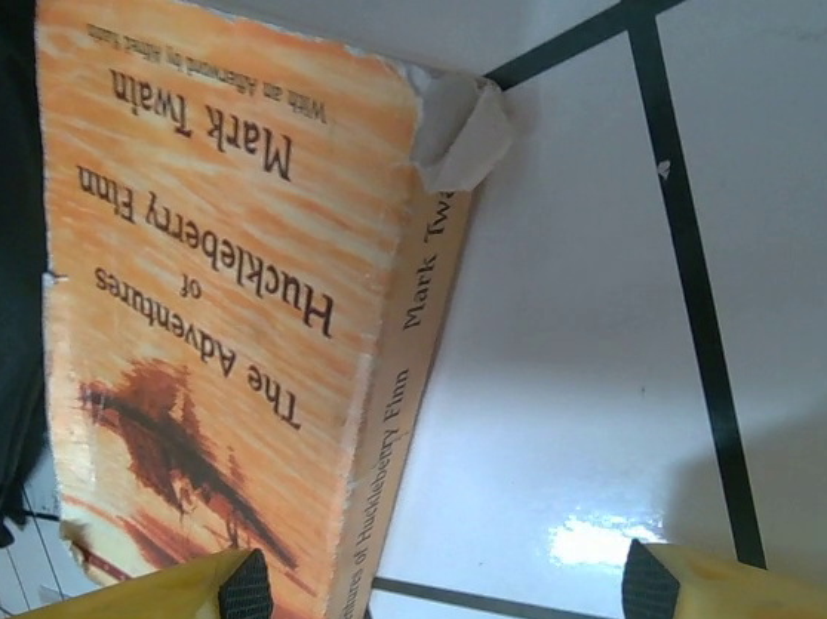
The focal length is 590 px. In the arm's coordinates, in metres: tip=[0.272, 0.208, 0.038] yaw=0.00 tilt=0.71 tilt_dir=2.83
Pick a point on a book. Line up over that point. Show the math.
Book: pixel (212, 296)
Spot straight below the gripper: (533, 508)
Error right in the picture ≈ -0.063 m
Error up in the picture ≈ 0.040 m
Picture right, in the arm's axes = (cos(yaw), sin(yaw)) = (cos(0.00), sin(0.00)) = (1.000, 0.000)
Picture up, in the arm's axes = (-sin(yaw), cos(yaw)) = (0.000, 1.000)
Move = error right · picture right + error up · picture up = -0.063 · (1.000, 0.000) + 0.040 · (0.000, 1.000) = (-0.063, 0.040) m
New position = tip + move = (0.272, 0.208) + (-0.063, 0.040) = (0.209, 0.248) m
Distance to move = √((-0.063)² + 0.040²) = 0.075 m
Already lined up (within 0.02 m)? 0.075 ≥ 0.02, so no
